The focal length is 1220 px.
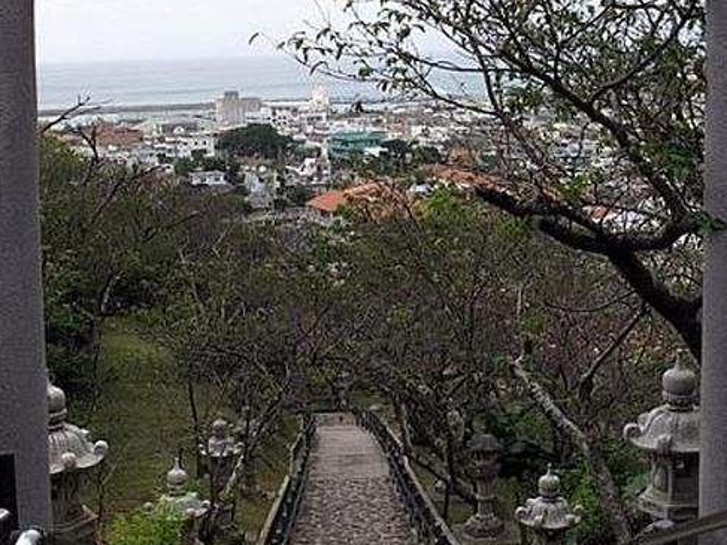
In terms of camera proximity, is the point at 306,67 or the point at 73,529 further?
the point at 306,67

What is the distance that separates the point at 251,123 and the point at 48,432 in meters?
37.1

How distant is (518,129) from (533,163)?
23 centimetres

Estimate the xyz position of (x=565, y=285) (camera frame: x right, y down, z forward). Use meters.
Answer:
(1.89, 0.12, 11.50)

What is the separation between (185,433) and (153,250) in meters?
3.07

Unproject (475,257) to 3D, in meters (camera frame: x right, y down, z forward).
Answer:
(1.12, -0.15, 12.31)

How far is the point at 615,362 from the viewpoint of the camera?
11235mm

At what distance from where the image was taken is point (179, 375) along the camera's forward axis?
1516 centimetres

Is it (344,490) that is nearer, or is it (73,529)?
(73,529)

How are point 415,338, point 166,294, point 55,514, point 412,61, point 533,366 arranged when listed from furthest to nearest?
1. point 166,294
2. point 415,338
3. point 533,366
4. point 412,61
5. point 55,514

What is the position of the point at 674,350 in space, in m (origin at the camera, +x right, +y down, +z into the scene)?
(2.18, 0.54, 8.62)

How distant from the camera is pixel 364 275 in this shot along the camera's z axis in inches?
597

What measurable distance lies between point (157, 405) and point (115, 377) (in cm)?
101

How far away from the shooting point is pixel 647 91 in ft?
16.5

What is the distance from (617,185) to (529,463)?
990 cm

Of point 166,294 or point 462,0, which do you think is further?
point 166,294

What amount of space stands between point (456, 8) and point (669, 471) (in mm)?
1912

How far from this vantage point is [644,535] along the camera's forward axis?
2.96m

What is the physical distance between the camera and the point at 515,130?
4.84 metres

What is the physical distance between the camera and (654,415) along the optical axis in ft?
13.8

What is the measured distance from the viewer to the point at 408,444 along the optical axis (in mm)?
17338

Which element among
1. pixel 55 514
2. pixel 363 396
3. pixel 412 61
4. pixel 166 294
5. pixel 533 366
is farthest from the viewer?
pixel 363 396

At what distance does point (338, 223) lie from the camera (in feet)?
52.5
